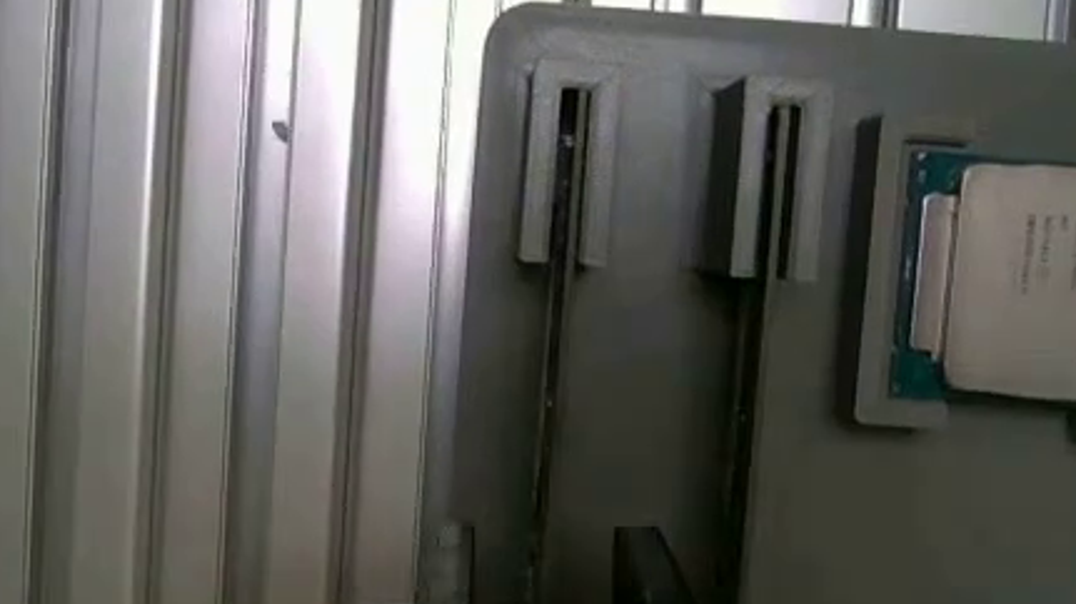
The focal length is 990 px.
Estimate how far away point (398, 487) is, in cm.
20.3
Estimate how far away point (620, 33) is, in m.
0.19
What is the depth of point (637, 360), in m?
0.19
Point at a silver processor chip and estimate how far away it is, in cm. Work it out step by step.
Position in the image: (1057, 243)
Endpoints: (1041, 399), (1067, 168)
Apparent size = √((1067 − 1041)² + (399 − 168)²) = 232 px
Physical size ≈ 4.2 cm
Distance from the camera = focal length × physical size ÷ apparent size = 990 × 4.2 ÷ 232 = 17.9 cm
